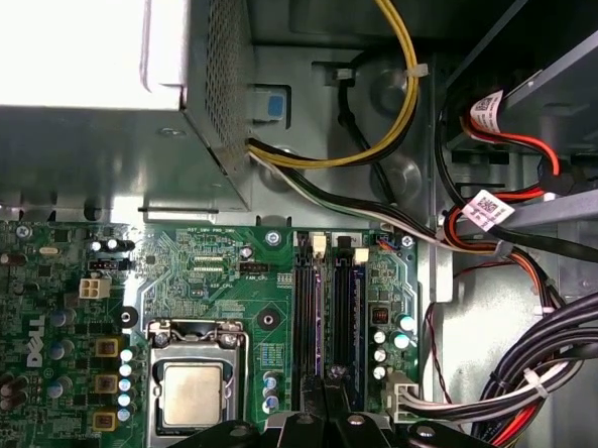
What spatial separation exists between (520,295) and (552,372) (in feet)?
0.27

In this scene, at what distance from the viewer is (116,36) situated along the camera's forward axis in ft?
0.25

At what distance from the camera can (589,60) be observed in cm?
12.7

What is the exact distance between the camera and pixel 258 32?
22.6 cm

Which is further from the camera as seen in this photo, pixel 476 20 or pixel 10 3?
pixel 476 20

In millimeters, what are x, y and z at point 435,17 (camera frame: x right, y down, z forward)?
(69, -105, 204)

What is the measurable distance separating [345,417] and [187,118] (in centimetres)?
8.4

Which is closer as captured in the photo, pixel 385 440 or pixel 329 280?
pixel 385 440

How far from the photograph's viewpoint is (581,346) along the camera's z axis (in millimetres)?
158

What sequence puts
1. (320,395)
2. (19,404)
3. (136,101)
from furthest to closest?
(19,404), (320,395), (136,101)

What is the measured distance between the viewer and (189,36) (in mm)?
79

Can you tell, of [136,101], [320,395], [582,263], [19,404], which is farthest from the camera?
[19,404]

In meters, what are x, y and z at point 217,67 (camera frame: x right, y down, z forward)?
(-0.023, -0.043, 0.111)

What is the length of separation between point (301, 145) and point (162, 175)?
0.367 feet

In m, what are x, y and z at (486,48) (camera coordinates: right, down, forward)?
(0.087, -0.081, 0.187)

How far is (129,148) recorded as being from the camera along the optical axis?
103mm

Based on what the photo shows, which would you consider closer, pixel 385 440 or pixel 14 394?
pixel 385 440

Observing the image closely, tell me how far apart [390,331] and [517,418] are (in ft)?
0.22

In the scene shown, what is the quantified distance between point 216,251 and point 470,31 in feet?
0.59

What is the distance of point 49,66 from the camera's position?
2.98 inches

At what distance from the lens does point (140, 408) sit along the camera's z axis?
7.95 inches

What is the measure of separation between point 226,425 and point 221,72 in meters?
0.10

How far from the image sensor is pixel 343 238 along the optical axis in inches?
8.28
